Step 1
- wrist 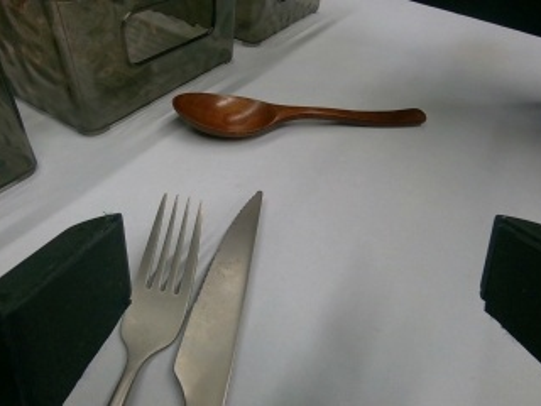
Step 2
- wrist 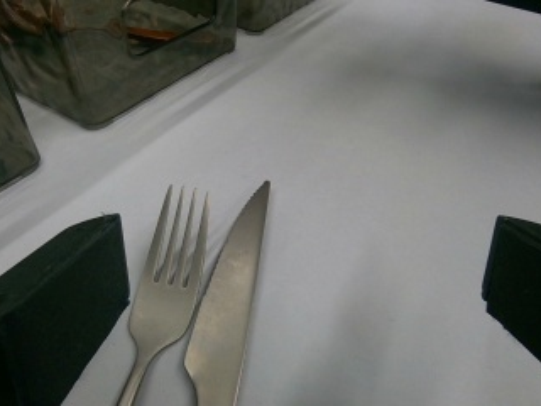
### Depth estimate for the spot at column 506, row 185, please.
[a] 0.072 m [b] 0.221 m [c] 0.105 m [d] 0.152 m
b

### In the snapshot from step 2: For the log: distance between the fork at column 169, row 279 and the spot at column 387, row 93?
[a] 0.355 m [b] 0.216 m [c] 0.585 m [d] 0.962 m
b

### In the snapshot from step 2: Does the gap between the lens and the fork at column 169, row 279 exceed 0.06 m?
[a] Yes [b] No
a

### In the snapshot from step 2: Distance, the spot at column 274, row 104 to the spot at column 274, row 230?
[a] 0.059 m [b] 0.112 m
b

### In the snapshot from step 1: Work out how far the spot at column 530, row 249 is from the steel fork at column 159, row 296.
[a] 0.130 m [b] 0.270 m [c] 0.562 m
a

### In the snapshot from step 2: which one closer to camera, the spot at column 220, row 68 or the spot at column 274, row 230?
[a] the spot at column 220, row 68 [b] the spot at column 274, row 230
b

